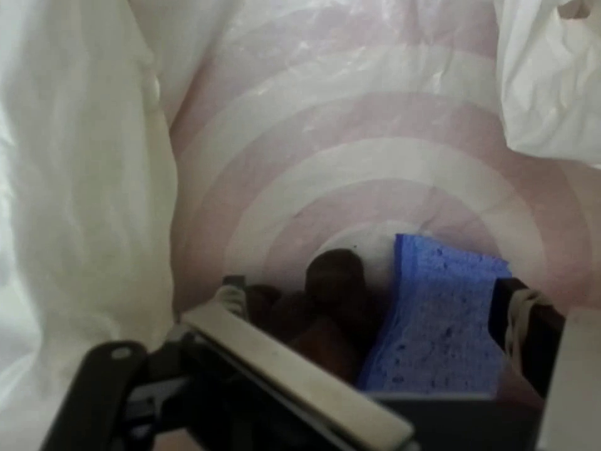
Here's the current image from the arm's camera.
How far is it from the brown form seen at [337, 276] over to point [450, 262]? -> Roughly 2.3 inches.
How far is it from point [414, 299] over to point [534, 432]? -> Roughly 5.7 inches.
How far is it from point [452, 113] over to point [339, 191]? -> Roughly 2.5 inches.
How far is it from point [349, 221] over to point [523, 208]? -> Roughly 3.5 inches.
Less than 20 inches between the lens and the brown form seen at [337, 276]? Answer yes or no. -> Yes.
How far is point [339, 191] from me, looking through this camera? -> Roughly 9.3 inches.
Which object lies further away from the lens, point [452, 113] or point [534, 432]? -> Point [452, 113].
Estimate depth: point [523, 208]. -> Roughly 9.3 inches.
